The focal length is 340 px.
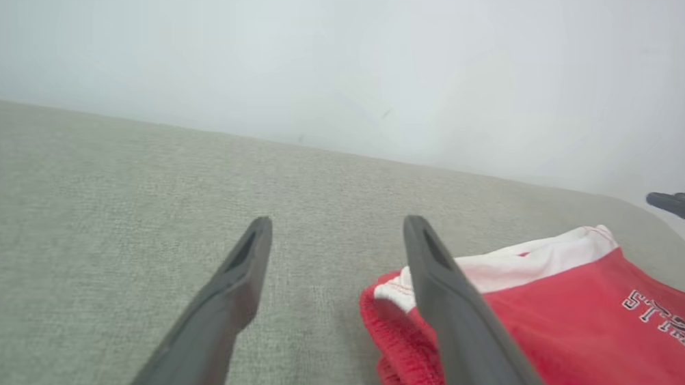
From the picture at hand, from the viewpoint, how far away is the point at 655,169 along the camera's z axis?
676 mm

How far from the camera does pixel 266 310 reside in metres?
0.17

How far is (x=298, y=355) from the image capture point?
157mm

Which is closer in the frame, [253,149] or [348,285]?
[348,285]

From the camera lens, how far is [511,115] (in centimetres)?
54.6

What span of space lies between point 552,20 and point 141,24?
525 millimetres

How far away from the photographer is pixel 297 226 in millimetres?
228

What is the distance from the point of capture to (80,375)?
0.12 m

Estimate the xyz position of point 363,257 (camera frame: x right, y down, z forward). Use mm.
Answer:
(15, 45, 226)

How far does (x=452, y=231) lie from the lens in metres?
0.30

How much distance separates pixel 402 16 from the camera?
0.43 meters

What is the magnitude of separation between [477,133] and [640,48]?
26.7 centimetres

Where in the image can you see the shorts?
(615, 352)

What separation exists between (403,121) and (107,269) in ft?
1.46

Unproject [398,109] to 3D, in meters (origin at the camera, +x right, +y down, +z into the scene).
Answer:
(0.084, -0.123, 0.508)

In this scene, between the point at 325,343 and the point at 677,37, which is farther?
the point at 677,37

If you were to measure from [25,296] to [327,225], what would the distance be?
16.8cm
